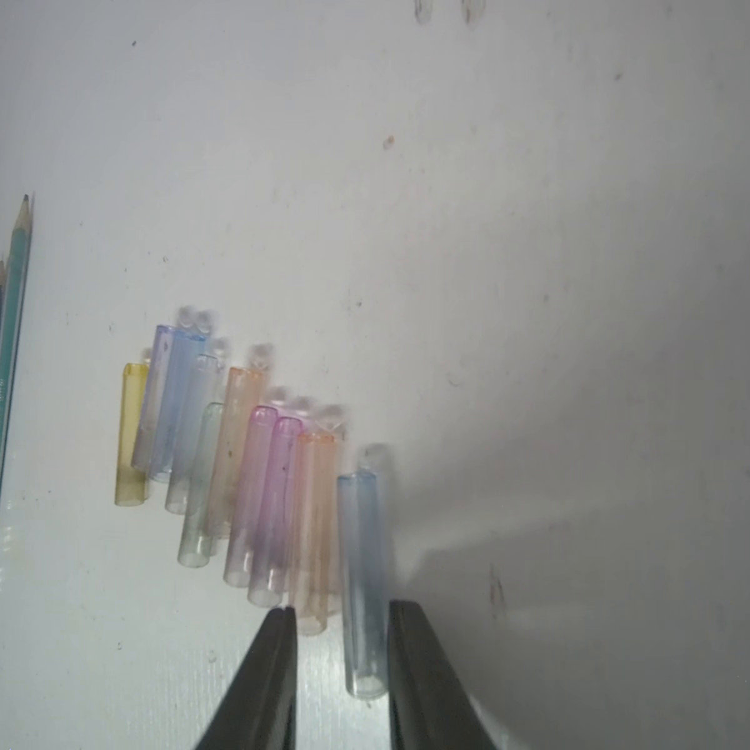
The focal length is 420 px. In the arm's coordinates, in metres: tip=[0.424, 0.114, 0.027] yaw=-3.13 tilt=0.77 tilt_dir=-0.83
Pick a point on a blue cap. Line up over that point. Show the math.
Blue cap: pixel (362, 570)
Spot straight below the gripper: (348, 611)
Offset right in the picture ≈ 0.006 m
Offset up in the picture ≈ 0.011 m
Picture right, in the arm's axes = (cos(yaw), sin(yaw)) = (cos(-3.13), sin(-3.13)) = (-1.000, -0.012)
Picture up, in the arm's axes = (-sin(yaw), cos(yaw)) = (0.012, -1.000)
Move = offset right * picture right + offset up * picture up = 0.006 * (-1.000, -0.012) + 0.011 * (0.012, -1.000) = (-0.006, -0.011) m
Goal = tip + move = (0.424, 0.114) + (-0.006, -0.011) = (0.418, 0.103) m
Distance to move = sqrt((-0.006)^2 + (-0.011)^2) = 0.013 m
Already lined up (within 0.02 m)? 0.013 < 0.02, so yes
